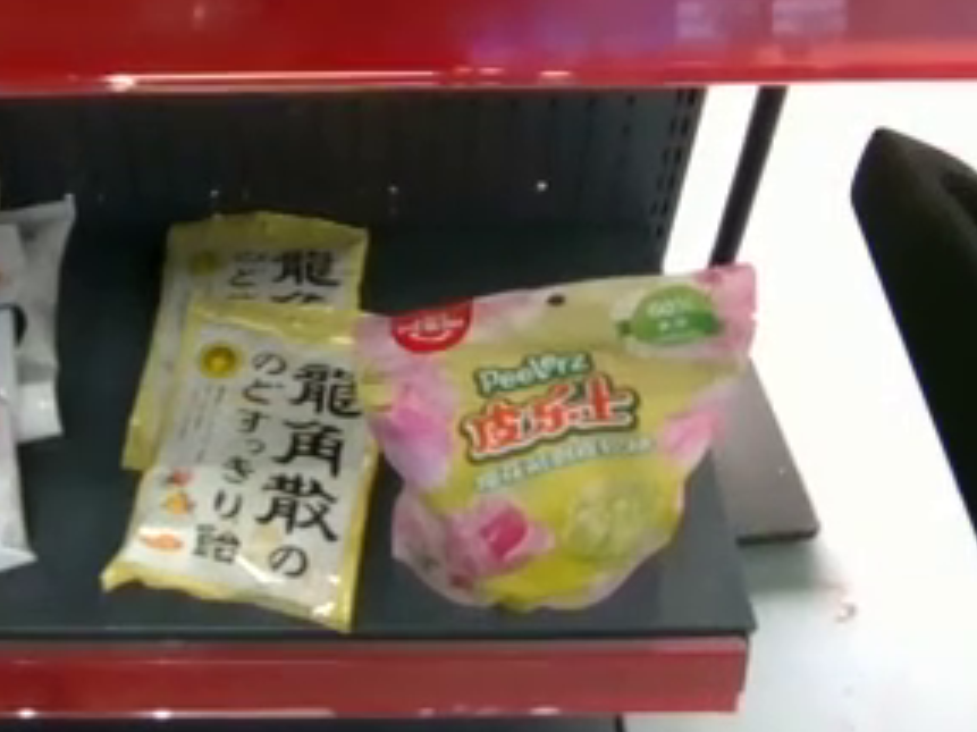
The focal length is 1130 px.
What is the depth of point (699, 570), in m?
0.612
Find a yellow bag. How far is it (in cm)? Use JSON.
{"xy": [250, 508], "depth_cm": 61.0}
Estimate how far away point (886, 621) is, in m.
1.176
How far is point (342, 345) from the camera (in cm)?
68.3
